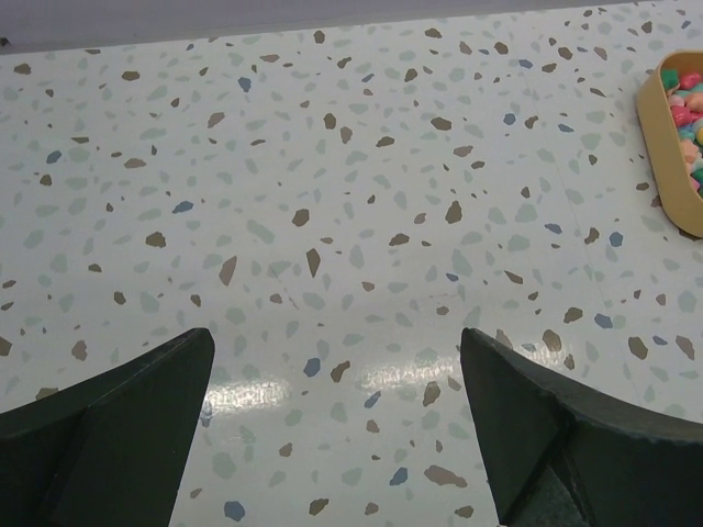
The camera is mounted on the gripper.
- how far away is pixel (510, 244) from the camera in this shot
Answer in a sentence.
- Pixel (510, 244) is at a depth of 0.383 m.
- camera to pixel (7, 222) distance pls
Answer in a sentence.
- The estimated depth of pixel (7, 222) from the camera is 0.385 m.
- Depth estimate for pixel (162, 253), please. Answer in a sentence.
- The distance between the lens and pixel (162, 253) is 0.375 m.
